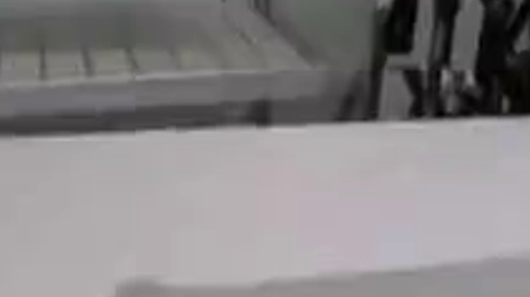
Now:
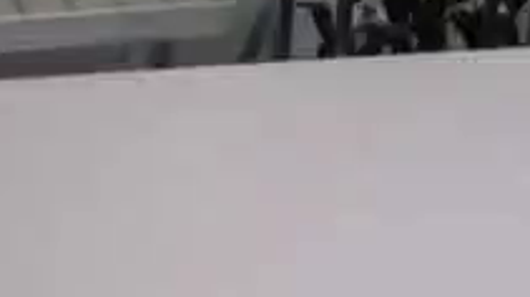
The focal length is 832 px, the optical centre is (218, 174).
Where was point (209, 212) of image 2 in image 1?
[292, 244]
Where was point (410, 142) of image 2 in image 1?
[475, 193]
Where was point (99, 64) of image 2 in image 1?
[204, 120]
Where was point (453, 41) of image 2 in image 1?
out of view
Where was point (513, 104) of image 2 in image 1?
out of view
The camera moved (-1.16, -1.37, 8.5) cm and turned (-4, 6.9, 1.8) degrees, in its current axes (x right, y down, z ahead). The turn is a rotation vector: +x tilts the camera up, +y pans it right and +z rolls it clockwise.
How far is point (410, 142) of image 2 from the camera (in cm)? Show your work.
Same point in image 1: (475, 193)
Lens distortion: small
With the camera's turn undone = (475, 193) rotated by (4, -6.9, -1.8) degrees = (368, 129)
Shift in x = 368 - 410 = -42 px
Pixels from centre = 368 - 218 = 150 px
Depth = (focal length * move right - pixels from centre * move ahead) / shift = (832 * (-1.16) - 150 * 8.5) / (-42) = (-965.12 - 1275) / (-42) = -2240.12 / (-42) = 53.3 cm
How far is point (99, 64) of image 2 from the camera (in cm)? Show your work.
Same point in image 1: (204, 120)
Lens distortion: small
With the camera's turn undone = (204, 120) rotated by (4, -6.9, -1.8) degrees = (100, 63)
Shift in x = 100 - 99 = 1 px, too small to triangulate
Depth ~ 107.9 cm
